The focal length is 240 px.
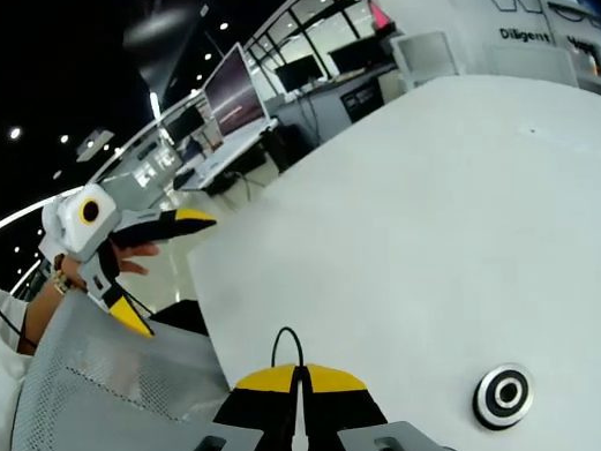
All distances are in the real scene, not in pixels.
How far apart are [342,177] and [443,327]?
322mm

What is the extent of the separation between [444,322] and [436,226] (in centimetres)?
11.5

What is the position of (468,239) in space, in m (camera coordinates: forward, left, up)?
(0.201, -0.168, -0.010)

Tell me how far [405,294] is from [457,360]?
0.078 meters

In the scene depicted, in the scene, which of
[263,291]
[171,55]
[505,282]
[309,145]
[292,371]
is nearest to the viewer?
[292,371]

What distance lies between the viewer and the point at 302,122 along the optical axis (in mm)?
2360

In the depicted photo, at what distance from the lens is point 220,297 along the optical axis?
324 mm

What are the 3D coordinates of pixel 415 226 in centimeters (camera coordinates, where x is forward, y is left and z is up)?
(25.3, -13.0, 0.0)

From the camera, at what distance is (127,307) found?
0.542 feet

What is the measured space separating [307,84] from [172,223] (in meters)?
2.726

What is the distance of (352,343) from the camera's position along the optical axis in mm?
185

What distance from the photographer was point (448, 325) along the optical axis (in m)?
0.153

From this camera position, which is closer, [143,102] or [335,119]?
[335,119]

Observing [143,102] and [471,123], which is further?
[143,102]

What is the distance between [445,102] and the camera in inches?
20.57

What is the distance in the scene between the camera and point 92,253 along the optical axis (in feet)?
0.636

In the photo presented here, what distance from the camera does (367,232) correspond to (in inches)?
11.22
